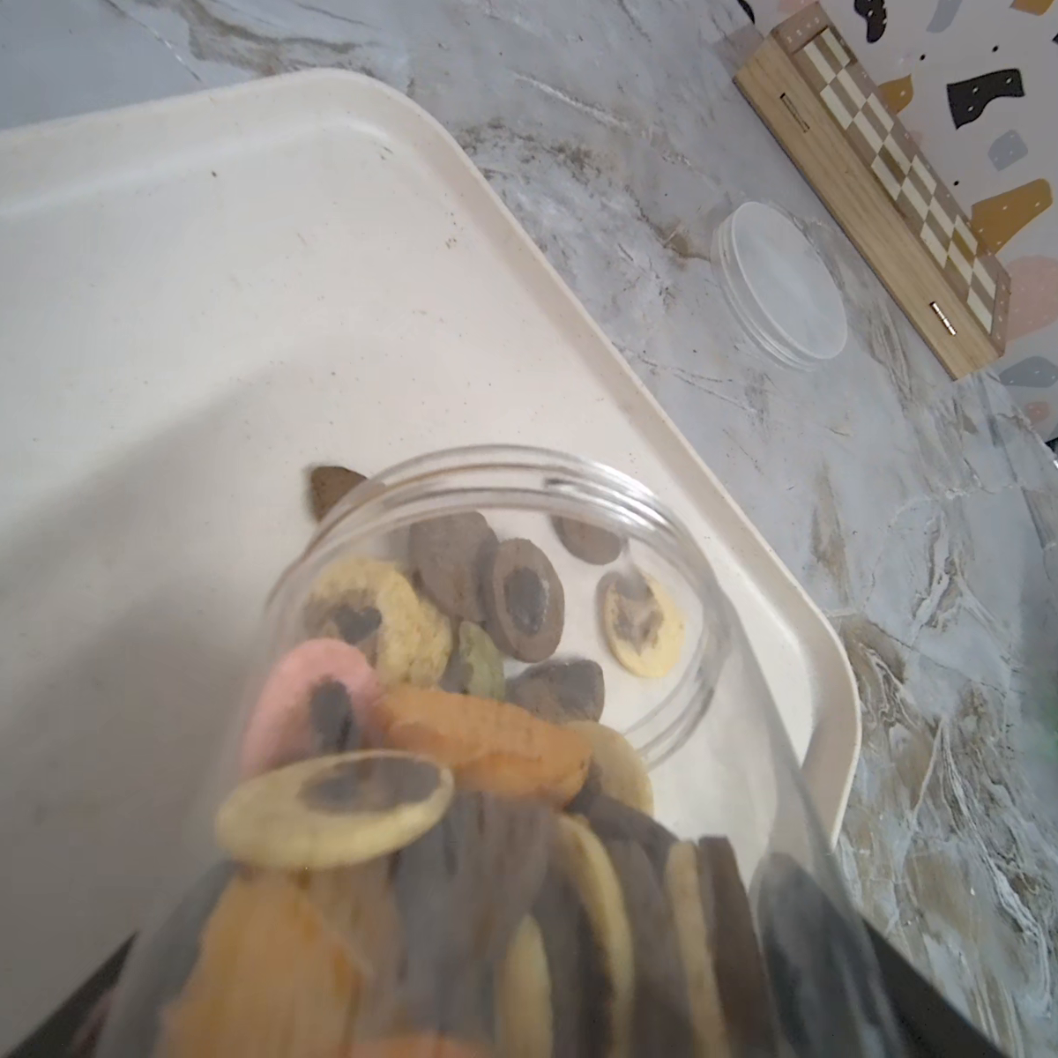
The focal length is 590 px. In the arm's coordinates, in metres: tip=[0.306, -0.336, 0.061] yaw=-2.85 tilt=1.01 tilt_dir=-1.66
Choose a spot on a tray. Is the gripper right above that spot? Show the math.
Tray: at (35, 346)
Spot straight below the gripper: (413, 877)
Error right in the image ≈ -0.090 m
Error up in the image ≈ 0.093 m
Image right, in the arm's axes = (cos(yaw), sin(yaw)) = (cos(-2.85), sin(-2.85)) = (-0.958, -0.287)
Image up, in the arm's axes = (-sin(yaw), cos(yaw)) = (0.287, -0.958)
Move = error right * image right + error up * image up = -0.090 * (-0.958, -0.287) + 0.093 * (0.287, -0.958) = (0.113, -0.063) m
Target = tip + move = (0.306, -0.336) + (0.113, -0.063) = (0.419, -0.399) m
Distance to move = sqrt(0.113^2 + (-0.063)^2) = 0.129 m
Lined up (within 0.02 m)? 0.129 >= 0.02, so no
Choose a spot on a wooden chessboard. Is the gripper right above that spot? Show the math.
Wooden chessboard: at (805, 82)
Spot straight below the gripper: (413, 877)
Error right in the image ≈ 0.205 m
Error up in the image ≈ 0.387 m
Image right, in the arm's axes = (cos(yaw), sin(yaw)) = (cos(-2.85), sin(-2.85)) = (-0.958, -0.287)
Image up, in the arm's axes = (-sin(yaw), cos(yaw)) = (0.287, -0.958)
Move = error right * image right + error up * image up = 0.205 * (-0.958, -0.287) + 0.387 * (0.287, -0.958) = (-0.085, -0.430) m
Target = tip + move = (0.306, -0.336) + (-0.085, -0.430) = (0.221, -0.766) m
Distance to move = sqrt((-0.085)^2 + (-0.430)^2) = 0.438 m
Lined up (within 0.02 m)? 0.438 >= 0.02, so no
